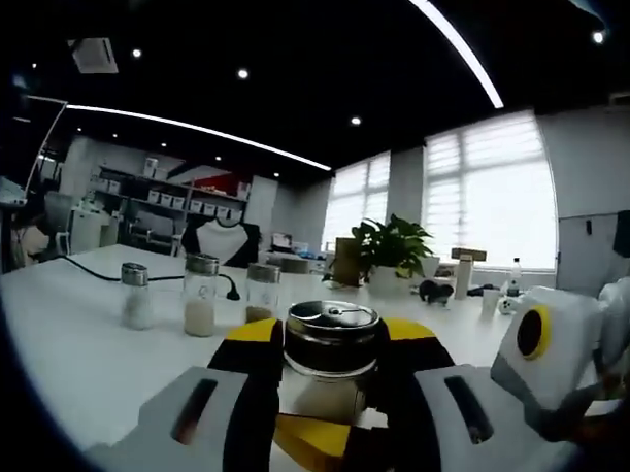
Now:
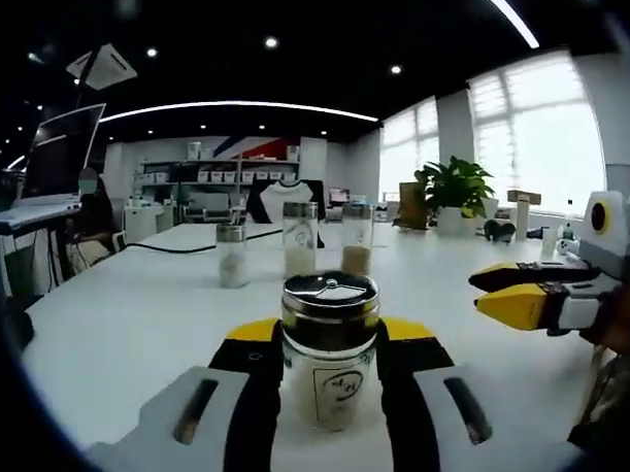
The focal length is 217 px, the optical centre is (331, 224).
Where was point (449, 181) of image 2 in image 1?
[385, 240]
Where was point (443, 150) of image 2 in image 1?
[391, 205]
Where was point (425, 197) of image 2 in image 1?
[360, 254]
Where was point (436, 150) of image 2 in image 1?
[384, 205]
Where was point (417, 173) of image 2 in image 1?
[354, 229]
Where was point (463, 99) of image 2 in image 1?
[418, 156]
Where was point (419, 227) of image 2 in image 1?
[351, 283]
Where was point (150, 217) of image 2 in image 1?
[95, 226]
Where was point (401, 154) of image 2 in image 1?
[349, 205]
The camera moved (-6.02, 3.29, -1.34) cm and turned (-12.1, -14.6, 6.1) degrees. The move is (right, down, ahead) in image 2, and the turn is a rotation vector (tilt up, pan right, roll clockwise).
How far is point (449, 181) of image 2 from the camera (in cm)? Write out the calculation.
Match in image 1: (385, 240)
Lens distortion: too large to triangulate
Depth ≈ 84.6 cm
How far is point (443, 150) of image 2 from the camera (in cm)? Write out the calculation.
Match in image 1: (391, 205)
Lens distortion: too large to triangulate
Depth ≈ 268.7 cm
